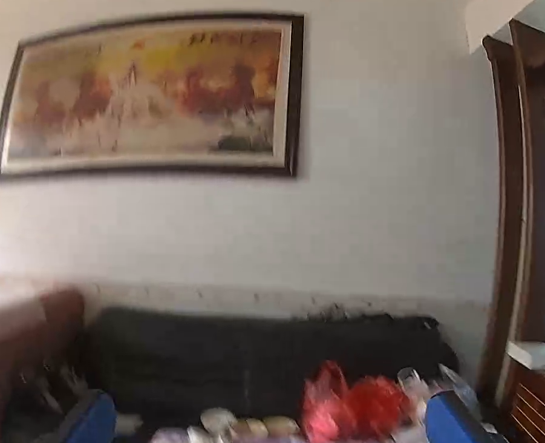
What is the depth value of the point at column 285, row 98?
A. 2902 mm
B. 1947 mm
B

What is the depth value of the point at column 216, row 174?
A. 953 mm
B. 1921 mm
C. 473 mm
B

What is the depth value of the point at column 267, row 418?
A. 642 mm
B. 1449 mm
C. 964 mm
B

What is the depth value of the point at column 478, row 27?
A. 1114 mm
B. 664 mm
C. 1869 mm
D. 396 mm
C

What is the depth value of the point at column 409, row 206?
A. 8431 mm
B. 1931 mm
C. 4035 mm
B

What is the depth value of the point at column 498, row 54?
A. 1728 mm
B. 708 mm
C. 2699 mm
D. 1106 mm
A

